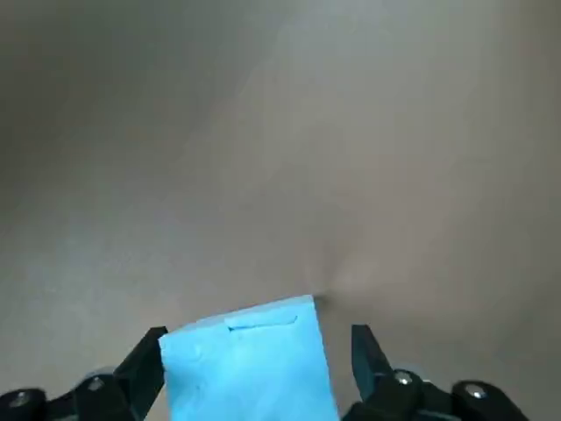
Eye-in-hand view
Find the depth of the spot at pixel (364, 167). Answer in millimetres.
190 mm.
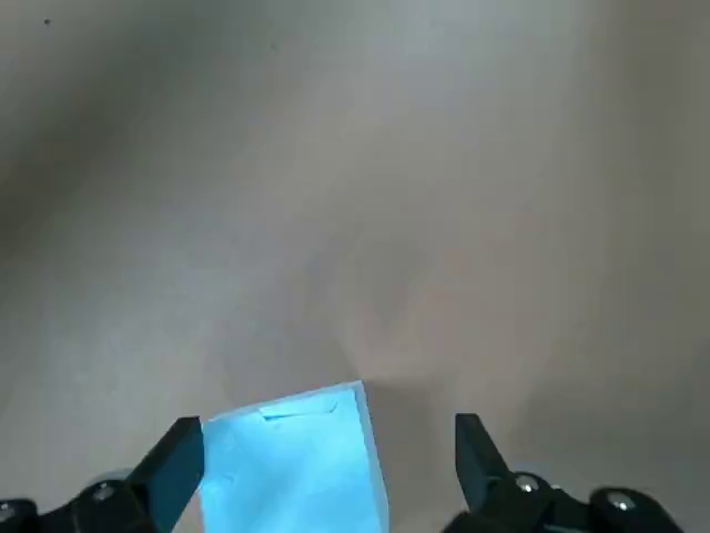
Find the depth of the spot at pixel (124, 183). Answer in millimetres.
234 mm.
